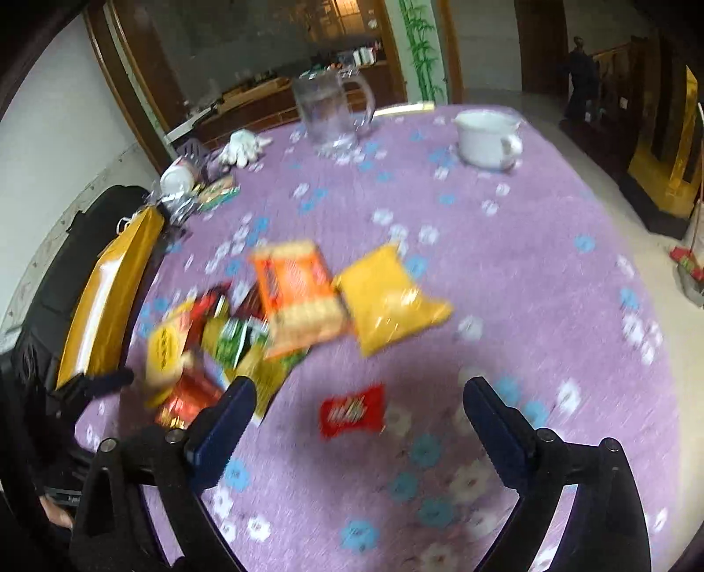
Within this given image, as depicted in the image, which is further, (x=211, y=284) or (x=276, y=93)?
(x=276, y=93)

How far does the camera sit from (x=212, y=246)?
325 mm

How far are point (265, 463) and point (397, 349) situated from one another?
0.125 metres

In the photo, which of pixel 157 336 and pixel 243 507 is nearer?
pixel 243 507

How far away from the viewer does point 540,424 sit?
128mm

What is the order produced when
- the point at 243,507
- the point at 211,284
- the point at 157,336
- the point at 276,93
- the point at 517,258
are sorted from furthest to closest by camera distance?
the point at 276,93
the point at 211,284
the point at 157,336
the point at 517,258
the point at 243,507

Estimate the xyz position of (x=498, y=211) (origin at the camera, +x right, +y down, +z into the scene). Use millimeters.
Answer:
(144, -93, 242)

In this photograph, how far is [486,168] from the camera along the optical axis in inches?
11.37

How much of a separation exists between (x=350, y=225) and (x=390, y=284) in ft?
0.397

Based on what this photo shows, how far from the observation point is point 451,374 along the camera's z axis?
0.546ft

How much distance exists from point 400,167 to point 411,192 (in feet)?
0.226

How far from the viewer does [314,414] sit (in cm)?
17.2

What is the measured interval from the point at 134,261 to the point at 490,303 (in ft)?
1.417

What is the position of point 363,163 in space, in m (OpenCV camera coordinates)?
(0.006, -0.204, 0.362)

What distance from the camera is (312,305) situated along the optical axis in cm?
19.5

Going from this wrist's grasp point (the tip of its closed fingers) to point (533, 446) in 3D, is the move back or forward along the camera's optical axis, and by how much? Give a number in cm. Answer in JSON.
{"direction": "back", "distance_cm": 7.0}

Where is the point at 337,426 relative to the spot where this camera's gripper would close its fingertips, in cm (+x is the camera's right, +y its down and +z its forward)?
(-1.5, 4.0, 2.6)

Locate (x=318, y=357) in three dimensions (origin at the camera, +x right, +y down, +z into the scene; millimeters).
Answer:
(-30, 41, 197)

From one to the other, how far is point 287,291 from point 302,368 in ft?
0.193

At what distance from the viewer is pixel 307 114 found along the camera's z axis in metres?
0.349

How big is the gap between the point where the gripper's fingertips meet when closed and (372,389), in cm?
4.1

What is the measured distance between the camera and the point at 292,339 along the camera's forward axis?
182mm

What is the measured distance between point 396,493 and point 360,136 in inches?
19.96

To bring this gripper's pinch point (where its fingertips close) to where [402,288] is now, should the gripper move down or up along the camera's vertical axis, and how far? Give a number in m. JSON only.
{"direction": "up", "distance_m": 0.046}

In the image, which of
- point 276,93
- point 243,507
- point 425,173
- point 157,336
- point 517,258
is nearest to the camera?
point 243,507

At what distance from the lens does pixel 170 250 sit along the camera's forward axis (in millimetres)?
356
